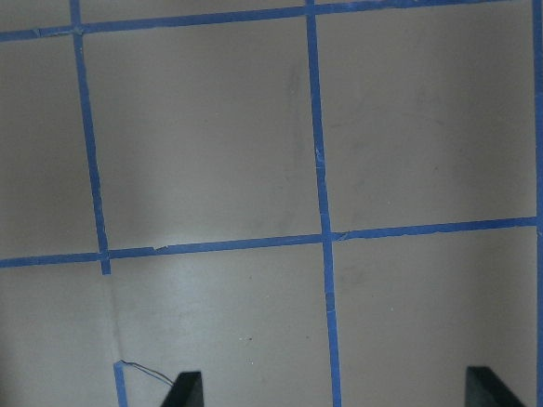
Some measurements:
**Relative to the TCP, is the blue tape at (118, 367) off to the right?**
Nope.

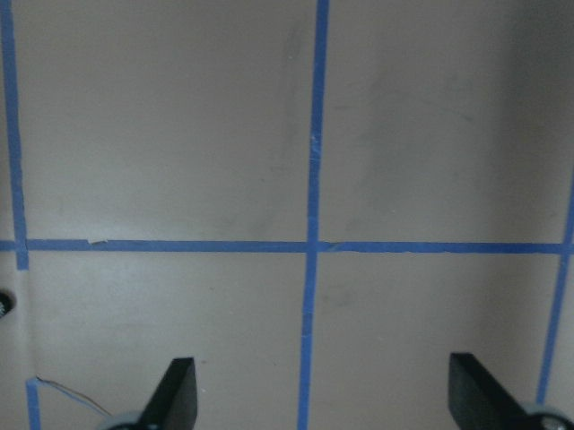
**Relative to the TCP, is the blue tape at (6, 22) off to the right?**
Nope.

